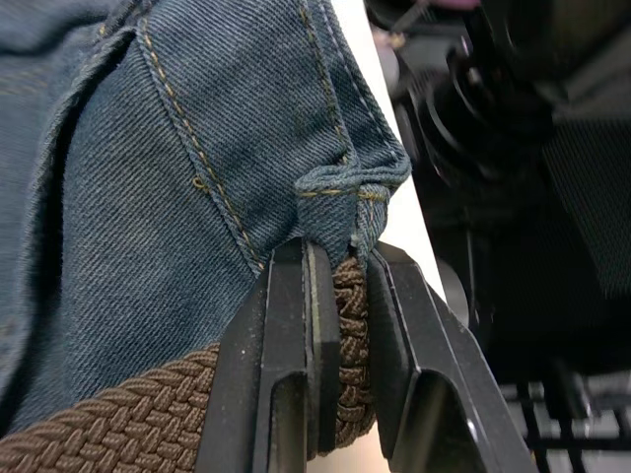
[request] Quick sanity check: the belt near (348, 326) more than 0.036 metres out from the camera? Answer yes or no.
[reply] Yes.
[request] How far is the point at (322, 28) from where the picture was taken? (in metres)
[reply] 0.094 metres.
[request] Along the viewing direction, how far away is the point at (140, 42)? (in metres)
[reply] 0.091 metres.
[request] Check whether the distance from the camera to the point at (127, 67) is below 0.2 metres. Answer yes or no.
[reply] Yes.
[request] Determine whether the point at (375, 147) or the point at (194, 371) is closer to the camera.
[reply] The point at (194, 371).
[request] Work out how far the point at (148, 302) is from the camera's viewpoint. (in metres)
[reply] 0.092 metres.
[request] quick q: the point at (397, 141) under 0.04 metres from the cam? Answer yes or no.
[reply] No.
